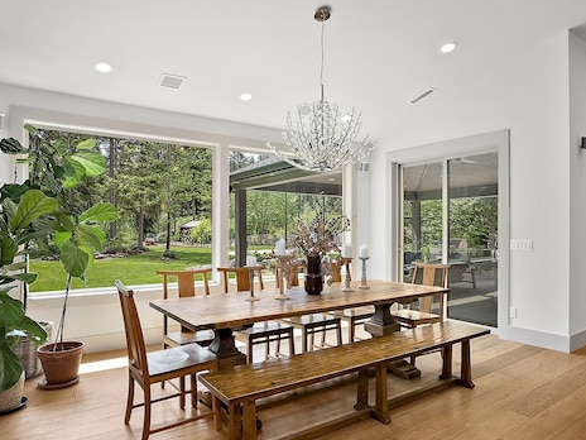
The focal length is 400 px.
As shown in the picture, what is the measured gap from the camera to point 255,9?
3425 millimetres

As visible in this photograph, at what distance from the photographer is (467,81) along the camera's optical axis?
489cm

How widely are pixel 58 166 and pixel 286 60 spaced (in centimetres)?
233

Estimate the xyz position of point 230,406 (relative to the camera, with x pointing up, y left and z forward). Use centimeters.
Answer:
(-102, 34, 218)

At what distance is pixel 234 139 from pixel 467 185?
10.3 feet

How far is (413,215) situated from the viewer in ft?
20.0

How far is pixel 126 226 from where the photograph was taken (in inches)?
188

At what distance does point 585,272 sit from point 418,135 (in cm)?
272

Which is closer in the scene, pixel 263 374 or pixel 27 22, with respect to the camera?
pixel 263 374

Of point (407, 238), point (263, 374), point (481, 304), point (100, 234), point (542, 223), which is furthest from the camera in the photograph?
point (407, 238)

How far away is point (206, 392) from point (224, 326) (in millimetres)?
928

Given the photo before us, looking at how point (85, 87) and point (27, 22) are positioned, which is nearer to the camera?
point (27, 22)

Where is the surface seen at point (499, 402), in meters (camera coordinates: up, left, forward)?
(-1.37, -1.55, 2.91)

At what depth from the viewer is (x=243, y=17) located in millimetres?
3504

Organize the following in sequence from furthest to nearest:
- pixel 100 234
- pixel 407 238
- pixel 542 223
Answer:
pixel 407 238
pixel 542 223
pixel 100 234

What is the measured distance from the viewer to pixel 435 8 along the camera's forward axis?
357 centimetres

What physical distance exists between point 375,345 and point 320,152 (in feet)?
5.60

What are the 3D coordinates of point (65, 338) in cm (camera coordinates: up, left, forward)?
(-122, 233, 421)

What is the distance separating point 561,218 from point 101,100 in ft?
16.6

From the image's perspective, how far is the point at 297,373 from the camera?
2.40 m

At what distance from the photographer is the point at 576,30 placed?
4.06 metres

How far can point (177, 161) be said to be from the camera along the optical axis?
202 inches
